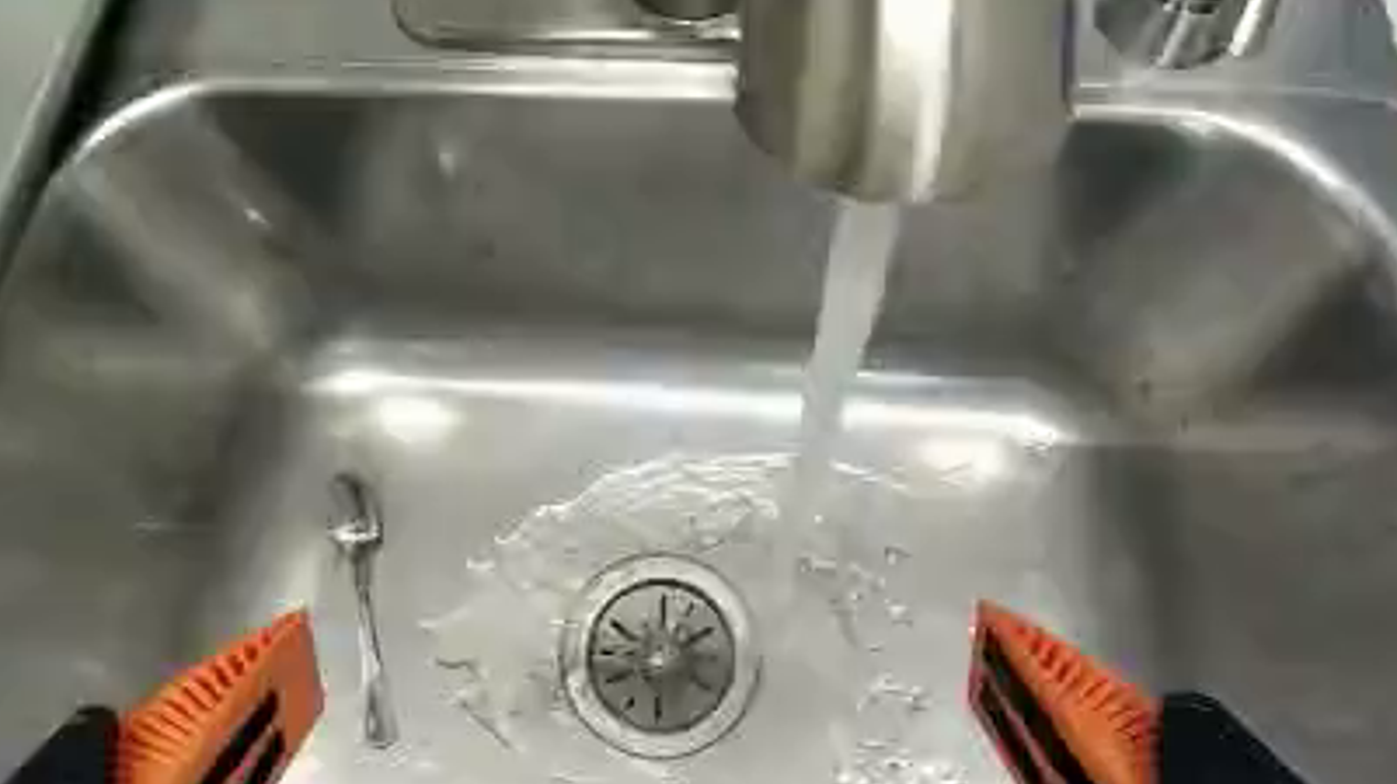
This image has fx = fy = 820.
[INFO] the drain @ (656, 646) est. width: 10.4 cm
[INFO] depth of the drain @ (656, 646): 45.6 cm
